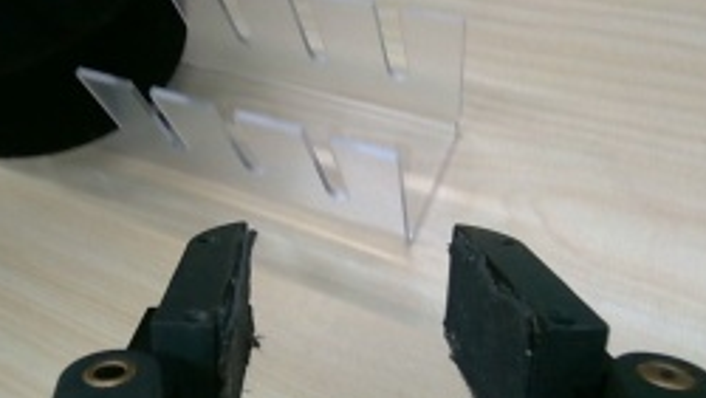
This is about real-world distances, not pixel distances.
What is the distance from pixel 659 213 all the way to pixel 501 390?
208 mm

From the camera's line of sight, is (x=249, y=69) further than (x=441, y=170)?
Yes

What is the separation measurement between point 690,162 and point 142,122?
235mm

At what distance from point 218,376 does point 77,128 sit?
0.819ft

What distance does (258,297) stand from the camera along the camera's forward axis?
0.263 m

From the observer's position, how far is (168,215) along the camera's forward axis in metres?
0.290

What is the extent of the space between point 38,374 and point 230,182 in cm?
12.2

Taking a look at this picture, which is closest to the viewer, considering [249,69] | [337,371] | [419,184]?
[337,371]

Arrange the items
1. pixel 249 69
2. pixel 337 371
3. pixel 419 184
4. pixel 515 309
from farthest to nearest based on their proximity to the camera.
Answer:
pixel 249 69
pixel 419 184
pixel 337 371
pixel 515 309

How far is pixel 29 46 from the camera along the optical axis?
0.688 ft

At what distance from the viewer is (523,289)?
8.3 cm

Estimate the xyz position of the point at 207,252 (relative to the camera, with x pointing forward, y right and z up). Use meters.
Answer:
(0.091, -0.022, -0.008)

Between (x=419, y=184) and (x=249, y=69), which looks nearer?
(x=419, y=184)

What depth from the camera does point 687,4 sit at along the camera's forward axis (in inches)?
12.42

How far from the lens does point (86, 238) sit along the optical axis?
289mm

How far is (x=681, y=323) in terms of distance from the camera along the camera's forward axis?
0.239 metres

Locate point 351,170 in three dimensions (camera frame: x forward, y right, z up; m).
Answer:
(0.231, -0.001, 0.010)

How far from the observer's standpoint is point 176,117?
0.809 ft

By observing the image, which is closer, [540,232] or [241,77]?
[540,232]

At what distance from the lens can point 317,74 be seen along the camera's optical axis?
0.301m

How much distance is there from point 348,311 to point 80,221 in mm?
144

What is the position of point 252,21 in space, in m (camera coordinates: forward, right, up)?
(0.284, -0.047, 0.082)

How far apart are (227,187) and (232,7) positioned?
0.273ft
